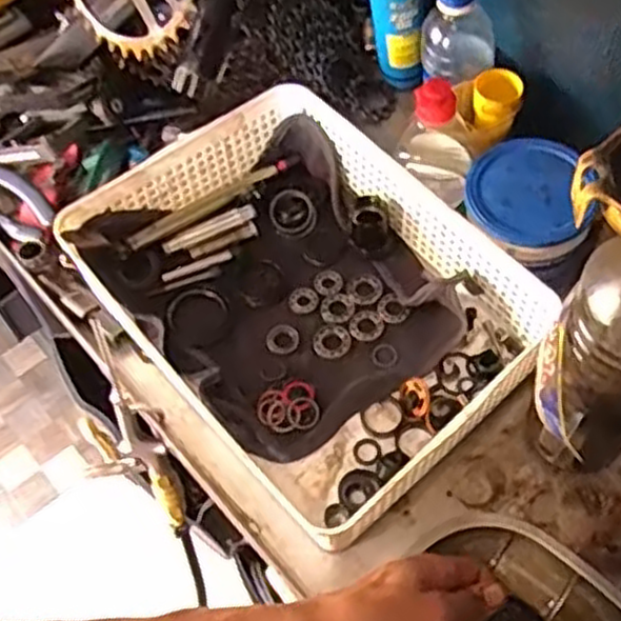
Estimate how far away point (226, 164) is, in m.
0.589
